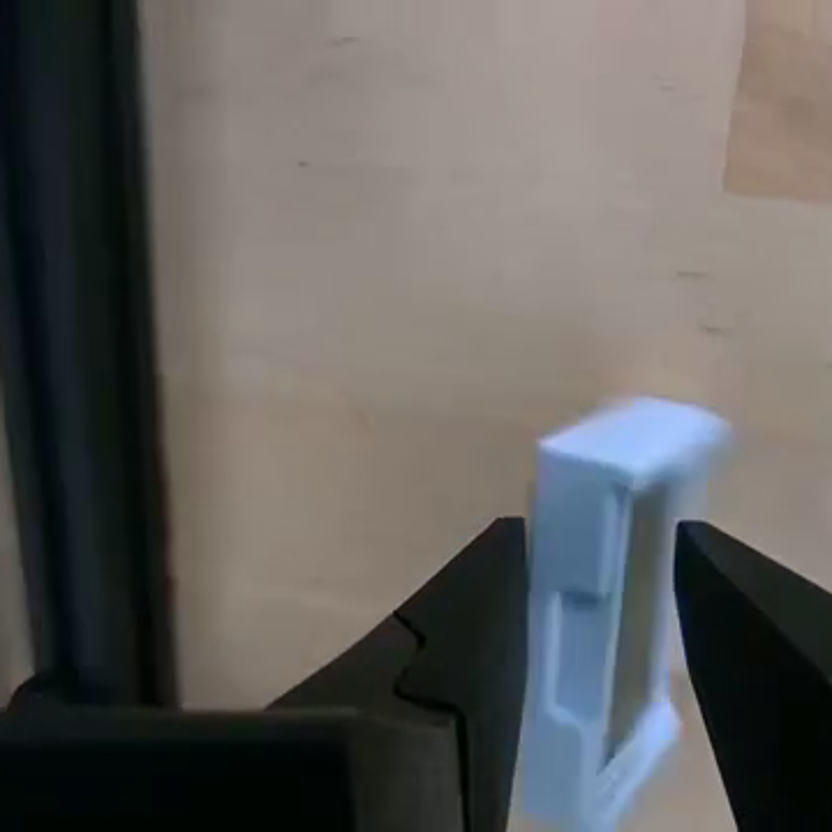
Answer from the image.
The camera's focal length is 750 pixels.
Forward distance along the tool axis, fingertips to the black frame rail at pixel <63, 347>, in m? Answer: roughly 0.033 m
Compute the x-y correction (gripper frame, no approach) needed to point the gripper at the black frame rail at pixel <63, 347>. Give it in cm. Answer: left 9.4 cm and up 2.2 cm
